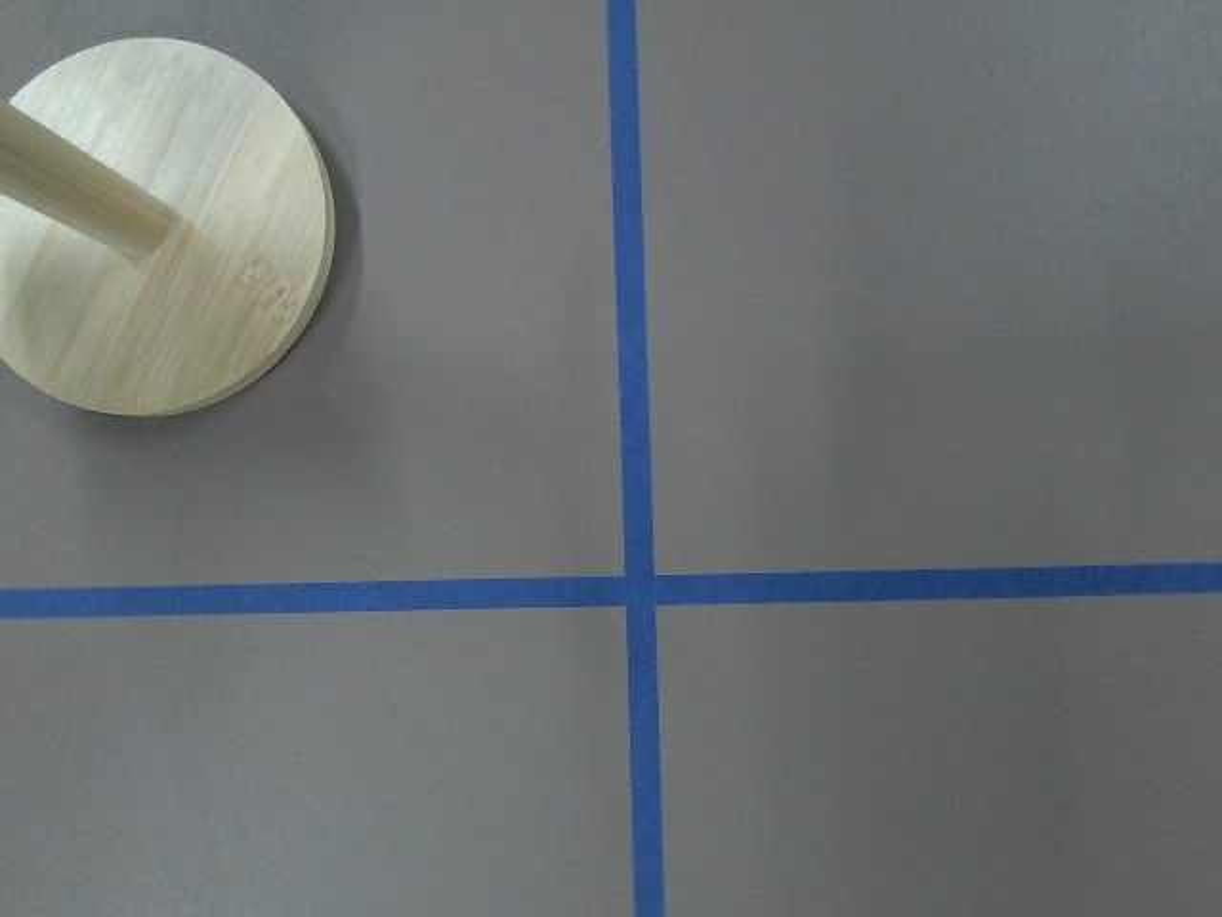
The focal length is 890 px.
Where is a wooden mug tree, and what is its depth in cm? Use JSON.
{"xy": [167, 214], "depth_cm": 28.6}
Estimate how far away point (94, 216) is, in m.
0.256
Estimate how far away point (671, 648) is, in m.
0.289
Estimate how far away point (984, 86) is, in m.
0.293
